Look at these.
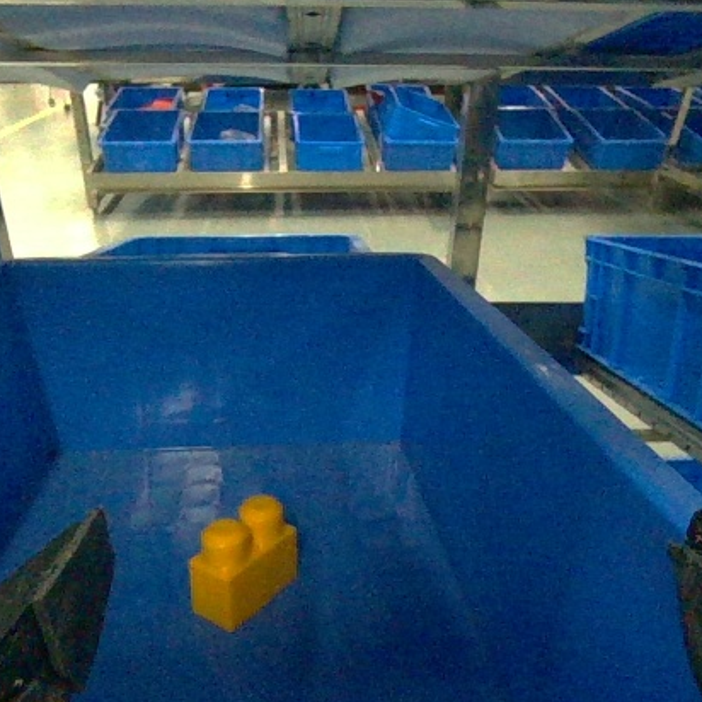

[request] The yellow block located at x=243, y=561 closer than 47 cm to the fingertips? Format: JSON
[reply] {"answer": true}
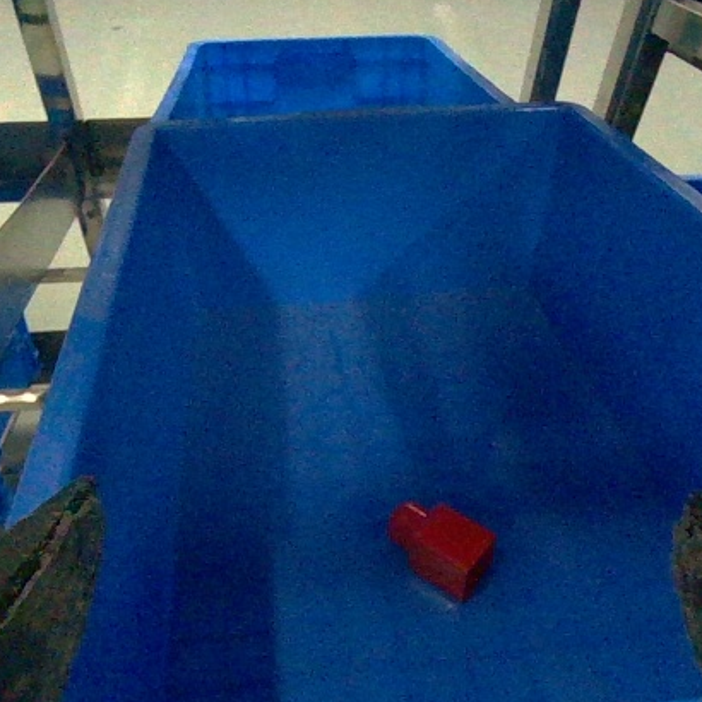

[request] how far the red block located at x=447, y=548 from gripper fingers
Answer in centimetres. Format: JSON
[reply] {"answer_cm": 29.1}
